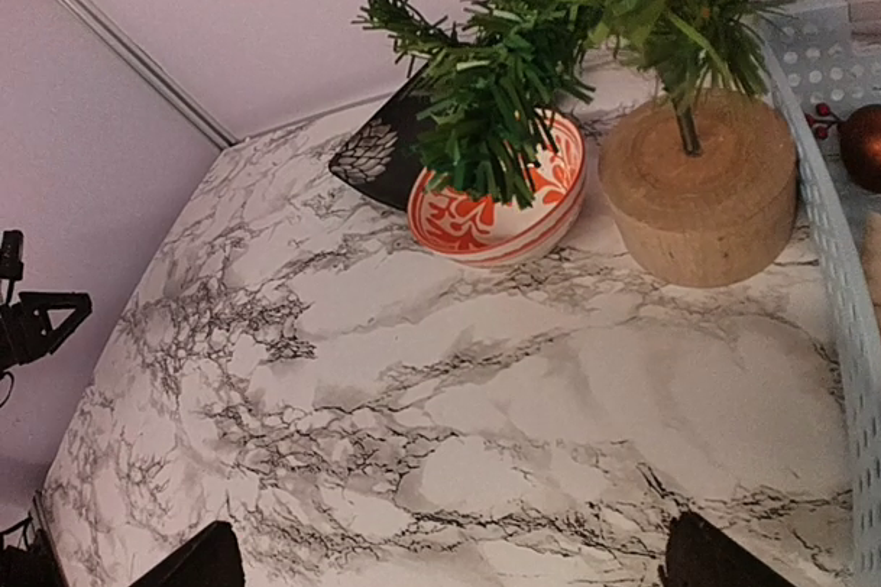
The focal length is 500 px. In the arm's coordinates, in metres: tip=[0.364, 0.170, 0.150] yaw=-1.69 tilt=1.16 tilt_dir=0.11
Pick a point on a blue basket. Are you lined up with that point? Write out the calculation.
Blue basket: pixel (818, 67)
Going straight down, the gripper lands at: (605, 584)
Error right in the image ≈ 0.234 m
Error up in the image ≈ 0.276 m
Image right, in the arm's axes = (cos(yaw), sin(yaw)) = (cos(-1.69), sin(-1.69)) = (-0.119, -0.993)
Image up, in the arm's axes = (-sin(yaw), cos(yaw)) = (0.993, -0.119)
Move = error right × image right + error up × image up = 0.234 × (-0.119, -0.993) + 0.276 × (0.993, -0.119) = (0.246, -0.265) m
New position = tip + move = (0.364, 0.170) + (0.246, -0.265) = (0.610, -0.095) m
Length of the move = √(0.246² + (-0.265)²) = 0.362 m
Lined up (within 0.02 m)? 0.362 ≥ 0.02, so no
